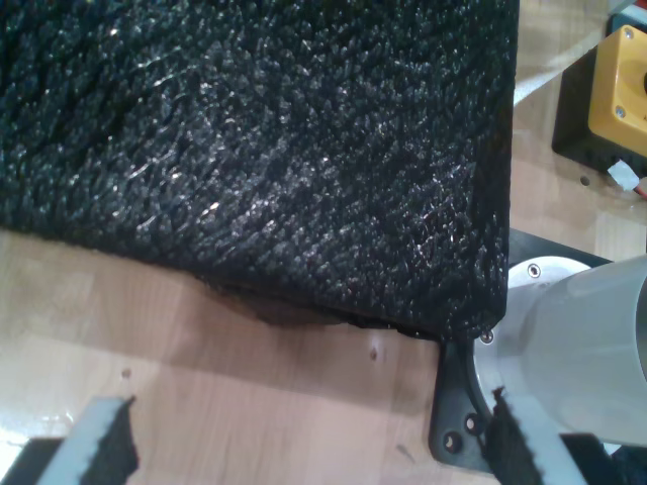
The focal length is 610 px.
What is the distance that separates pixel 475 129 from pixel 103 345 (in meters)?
0.209

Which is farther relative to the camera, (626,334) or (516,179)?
(516,179)

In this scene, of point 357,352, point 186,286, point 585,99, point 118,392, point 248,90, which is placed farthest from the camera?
point 585,99

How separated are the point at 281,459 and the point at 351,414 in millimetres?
45

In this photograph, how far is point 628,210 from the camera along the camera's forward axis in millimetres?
431

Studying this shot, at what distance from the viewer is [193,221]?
0.236 metres

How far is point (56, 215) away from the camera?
22.6cm

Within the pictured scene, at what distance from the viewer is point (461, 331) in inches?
10.48

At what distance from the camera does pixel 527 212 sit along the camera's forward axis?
1.327 ft

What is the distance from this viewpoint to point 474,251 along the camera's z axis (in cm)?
27.5

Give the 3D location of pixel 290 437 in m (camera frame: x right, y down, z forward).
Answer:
(-0.018, 0.100, 0.326)

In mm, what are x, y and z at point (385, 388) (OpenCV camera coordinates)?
(34, 80, 348)

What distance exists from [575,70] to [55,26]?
331 millimetres

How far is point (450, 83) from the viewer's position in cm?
29.3

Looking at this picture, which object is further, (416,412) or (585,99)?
(585,99)

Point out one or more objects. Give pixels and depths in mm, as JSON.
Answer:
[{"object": "yellow-and-black box", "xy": [617, 91], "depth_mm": 371}]

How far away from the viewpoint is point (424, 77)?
287 millimetres

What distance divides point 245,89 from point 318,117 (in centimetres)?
3.3
